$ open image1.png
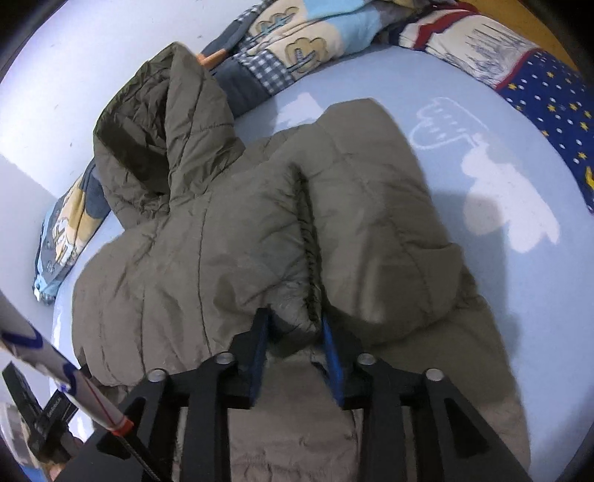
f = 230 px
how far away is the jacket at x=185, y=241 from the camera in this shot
Roughly 15.9 centimetres.
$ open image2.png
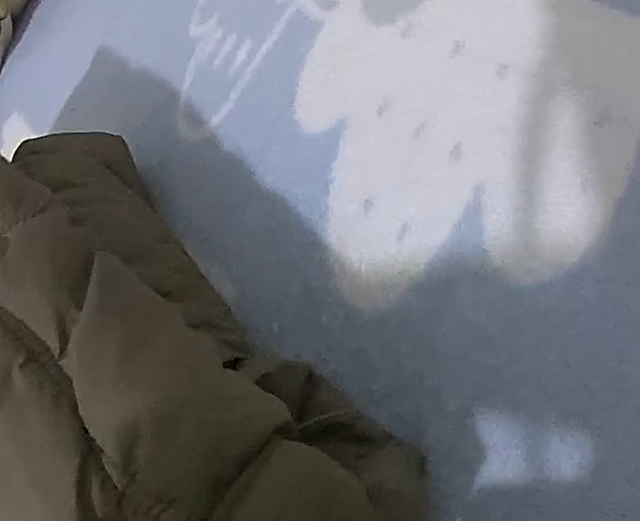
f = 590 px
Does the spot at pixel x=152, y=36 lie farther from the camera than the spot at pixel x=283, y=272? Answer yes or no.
yes
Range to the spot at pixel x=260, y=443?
Around 10.7 centimetres.
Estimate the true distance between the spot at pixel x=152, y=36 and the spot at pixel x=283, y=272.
The distance is about 17.0 centimetres.
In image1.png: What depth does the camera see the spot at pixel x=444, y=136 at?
Looks like 18.5 centimetres.
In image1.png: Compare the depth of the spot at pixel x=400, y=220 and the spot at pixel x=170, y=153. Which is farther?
Looks like the spot at pixel x=170, y=153.
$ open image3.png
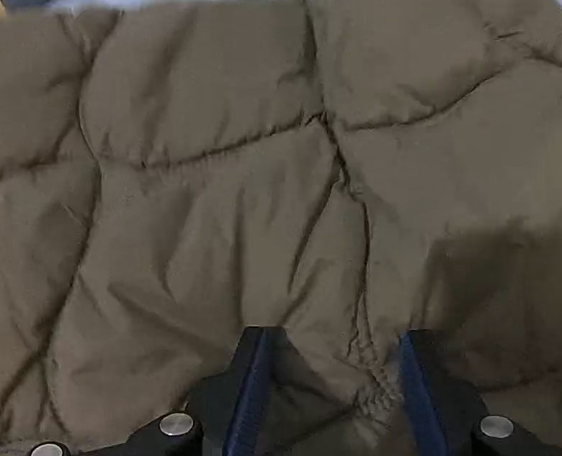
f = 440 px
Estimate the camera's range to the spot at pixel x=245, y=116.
It's 14.5 centimetres away.
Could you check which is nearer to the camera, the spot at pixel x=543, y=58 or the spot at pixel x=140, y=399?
The spot at pixel x=140, y=399 is closest.
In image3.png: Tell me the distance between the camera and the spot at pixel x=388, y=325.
Roughly 11.4 centimetres.
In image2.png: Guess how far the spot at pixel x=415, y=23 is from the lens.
17.6 centimetres or so.
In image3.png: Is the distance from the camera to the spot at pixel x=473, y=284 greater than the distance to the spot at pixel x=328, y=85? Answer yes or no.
no
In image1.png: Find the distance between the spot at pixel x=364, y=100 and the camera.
Its depth is about 16.2 centimetres.
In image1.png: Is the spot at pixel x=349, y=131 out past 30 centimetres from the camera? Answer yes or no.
no
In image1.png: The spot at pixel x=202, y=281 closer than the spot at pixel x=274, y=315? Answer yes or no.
no
